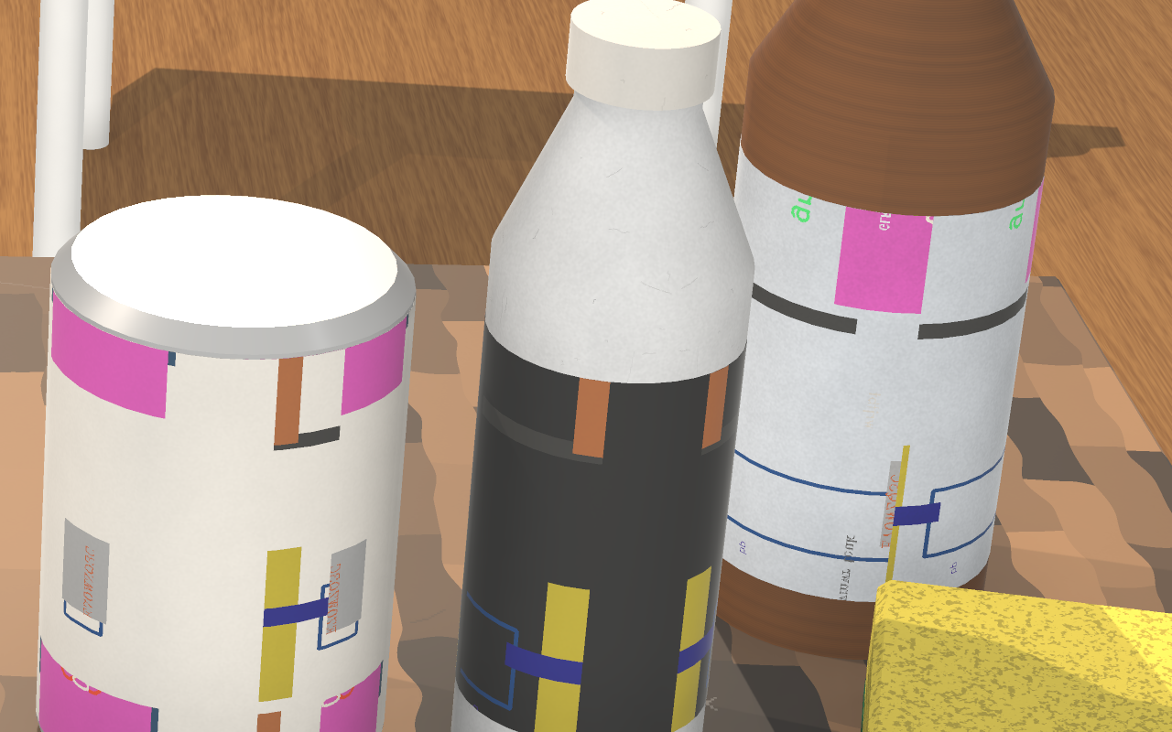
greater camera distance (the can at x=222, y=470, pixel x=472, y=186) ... pixel x=472, y=186
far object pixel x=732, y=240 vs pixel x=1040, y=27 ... pixel x=1040, y=27
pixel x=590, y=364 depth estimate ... 814 mm
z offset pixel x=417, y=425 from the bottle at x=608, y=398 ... 199 mm
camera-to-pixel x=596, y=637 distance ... 839 mm
